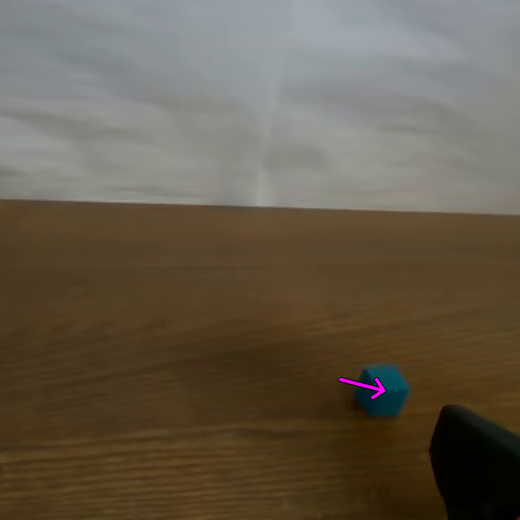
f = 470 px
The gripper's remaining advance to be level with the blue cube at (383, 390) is 20.0cm.
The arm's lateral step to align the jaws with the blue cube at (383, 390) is 12.0cm to the right.
